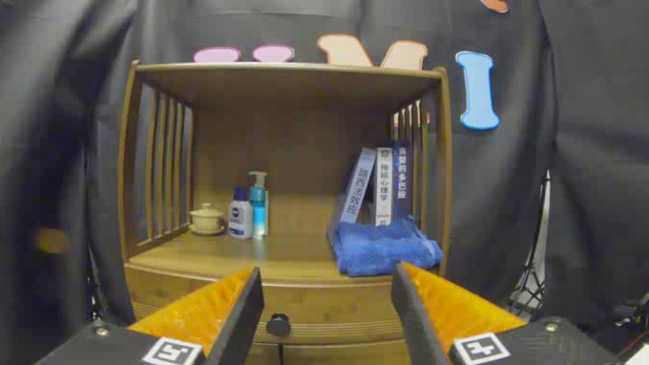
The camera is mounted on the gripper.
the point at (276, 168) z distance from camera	81.1cm
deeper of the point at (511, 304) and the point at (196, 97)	the point at (511, 304)
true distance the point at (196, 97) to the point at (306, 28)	48.6cm
